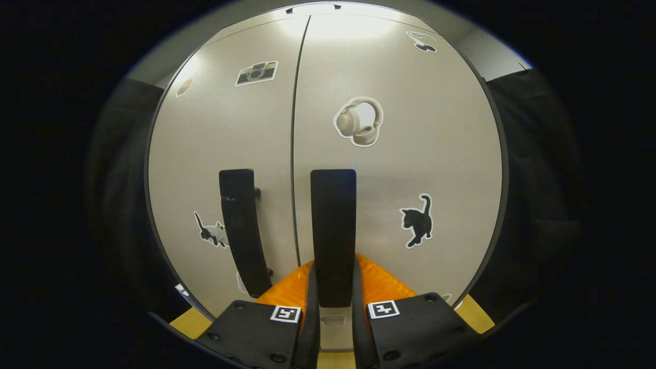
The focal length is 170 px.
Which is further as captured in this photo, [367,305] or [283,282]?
[283,282]

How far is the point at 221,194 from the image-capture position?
0.11 meters

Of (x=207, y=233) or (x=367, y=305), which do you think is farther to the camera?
(x=207, y=233)

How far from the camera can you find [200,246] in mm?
155

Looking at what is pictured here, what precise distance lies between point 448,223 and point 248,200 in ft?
0.63

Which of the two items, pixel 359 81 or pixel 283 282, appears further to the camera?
pixel 359 81

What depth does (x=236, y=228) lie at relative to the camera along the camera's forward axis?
109mm

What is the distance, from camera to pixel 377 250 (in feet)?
0.48

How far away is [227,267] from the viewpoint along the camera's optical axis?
0.16 meters

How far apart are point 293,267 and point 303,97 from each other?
0.620 ft

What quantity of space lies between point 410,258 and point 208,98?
0.31 m

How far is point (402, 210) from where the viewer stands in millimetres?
143

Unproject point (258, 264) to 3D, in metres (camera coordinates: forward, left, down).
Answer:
(0.114, 0.057, 0.073)

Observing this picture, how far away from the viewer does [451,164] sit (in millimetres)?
136

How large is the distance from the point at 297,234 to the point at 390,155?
0.386 ft

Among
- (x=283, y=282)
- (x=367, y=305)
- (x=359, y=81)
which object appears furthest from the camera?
(x=359, y=81)

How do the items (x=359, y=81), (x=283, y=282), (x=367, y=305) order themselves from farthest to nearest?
(x=359, y=81), (x=283, y=282), (x=367, y=305)

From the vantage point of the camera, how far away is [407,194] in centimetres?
14.1

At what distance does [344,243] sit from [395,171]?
8.2cm

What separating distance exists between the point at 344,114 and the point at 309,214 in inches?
4.16

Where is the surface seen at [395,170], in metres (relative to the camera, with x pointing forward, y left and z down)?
(0.140, -0.060, -0.014)

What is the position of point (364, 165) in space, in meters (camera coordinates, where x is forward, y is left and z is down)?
(0.140, -0.031, -0.018)

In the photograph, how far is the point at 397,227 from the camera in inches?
5.68
